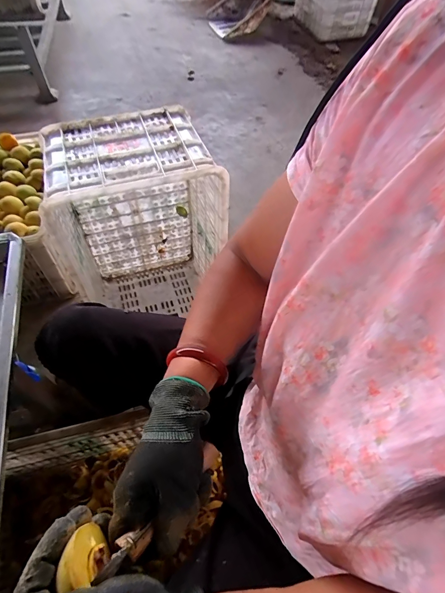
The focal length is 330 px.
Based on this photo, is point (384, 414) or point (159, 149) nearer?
point (384, 414)

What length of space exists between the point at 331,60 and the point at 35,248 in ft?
7.511

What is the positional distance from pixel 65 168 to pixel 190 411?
22.59 inches

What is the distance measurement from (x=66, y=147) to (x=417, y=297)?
725 millimetres

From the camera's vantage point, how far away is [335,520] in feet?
0.789

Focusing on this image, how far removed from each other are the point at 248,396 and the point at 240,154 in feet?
4.404

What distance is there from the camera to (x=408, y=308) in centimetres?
20.5

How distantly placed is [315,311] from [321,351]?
0.111ft

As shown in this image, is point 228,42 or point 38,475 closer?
point 38,475

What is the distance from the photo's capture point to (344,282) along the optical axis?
0.842 ft

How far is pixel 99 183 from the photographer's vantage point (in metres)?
0.620

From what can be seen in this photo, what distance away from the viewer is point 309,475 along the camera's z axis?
28.5 centimetres

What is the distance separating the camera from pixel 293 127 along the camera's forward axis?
178.4 cm

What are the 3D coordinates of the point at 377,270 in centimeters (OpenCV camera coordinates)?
(10.4, -1.6, 23.3)

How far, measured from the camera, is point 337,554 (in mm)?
264

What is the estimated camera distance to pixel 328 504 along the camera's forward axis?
247 mm

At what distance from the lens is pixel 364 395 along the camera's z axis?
9.30 inches

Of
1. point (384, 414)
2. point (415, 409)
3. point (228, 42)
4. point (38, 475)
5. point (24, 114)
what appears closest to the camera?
point (415, 409)

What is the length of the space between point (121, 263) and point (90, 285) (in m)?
0.122

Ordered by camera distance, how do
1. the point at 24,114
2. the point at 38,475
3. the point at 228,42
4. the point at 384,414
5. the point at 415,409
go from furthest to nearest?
the point at 228,42 → the point at 24,114 → the point at 38,475 → the point at 384,414 → the point at 415,409

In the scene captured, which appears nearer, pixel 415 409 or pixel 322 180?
pixel 415 409

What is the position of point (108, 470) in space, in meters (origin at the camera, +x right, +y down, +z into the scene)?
(-0.247, 0.380, 0.680)

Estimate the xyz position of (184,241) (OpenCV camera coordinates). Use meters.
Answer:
(-0.124, -0.172, 1.093)
